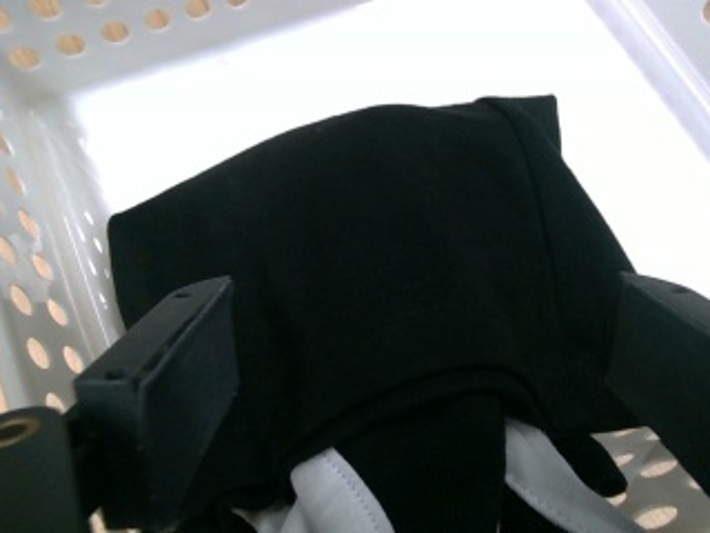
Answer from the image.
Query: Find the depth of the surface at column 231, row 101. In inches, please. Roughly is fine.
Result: 8 inches
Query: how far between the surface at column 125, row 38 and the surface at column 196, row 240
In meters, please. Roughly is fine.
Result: 0.09 meters
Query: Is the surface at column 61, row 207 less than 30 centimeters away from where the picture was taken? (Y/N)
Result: Y
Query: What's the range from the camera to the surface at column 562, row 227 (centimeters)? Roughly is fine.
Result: 14 centimeters
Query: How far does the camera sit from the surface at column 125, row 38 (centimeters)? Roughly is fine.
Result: 18 centimeters
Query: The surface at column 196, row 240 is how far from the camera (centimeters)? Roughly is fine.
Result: 14 centimeters
